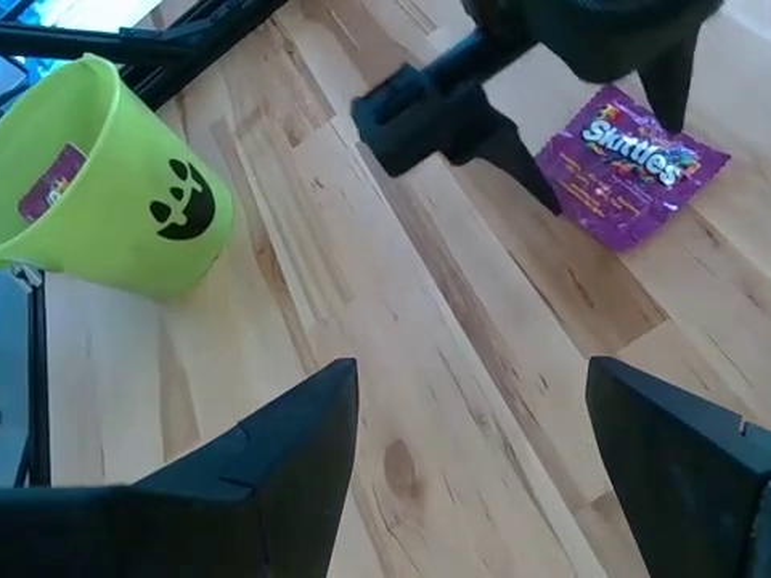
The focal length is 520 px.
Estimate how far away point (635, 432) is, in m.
0.09
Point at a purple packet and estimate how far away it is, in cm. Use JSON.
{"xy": [625, 170], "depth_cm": 27.5}
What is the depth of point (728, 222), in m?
0.25
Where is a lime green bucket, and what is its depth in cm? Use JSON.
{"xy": [132, 232], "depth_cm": 32.9}
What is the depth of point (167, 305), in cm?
39.2
